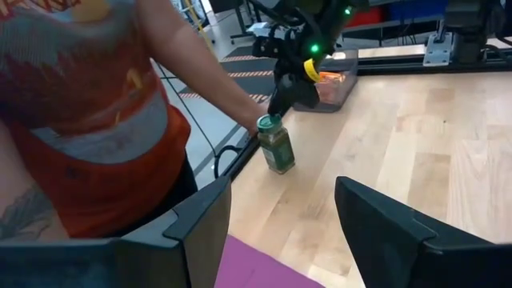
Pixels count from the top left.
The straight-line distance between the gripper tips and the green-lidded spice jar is 0.369m.
